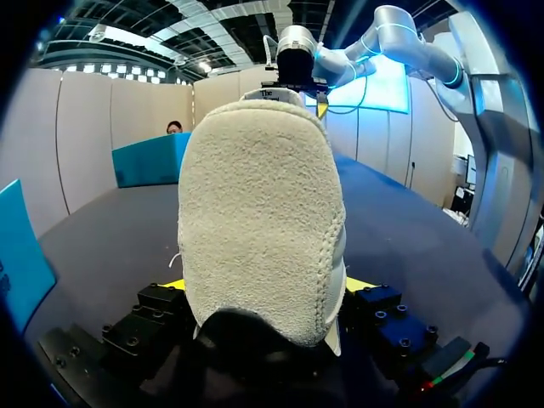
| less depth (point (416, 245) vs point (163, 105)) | point (416, 245) |
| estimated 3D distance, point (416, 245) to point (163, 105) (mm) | 2907 |
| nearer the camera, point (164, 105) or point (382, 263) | point (382, 263) |
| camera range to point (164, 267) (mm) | 154 |
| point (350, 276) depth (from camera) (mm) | 143 |
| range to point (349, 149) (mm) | 1995 |
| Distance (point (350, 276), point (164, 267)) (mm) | 181 |
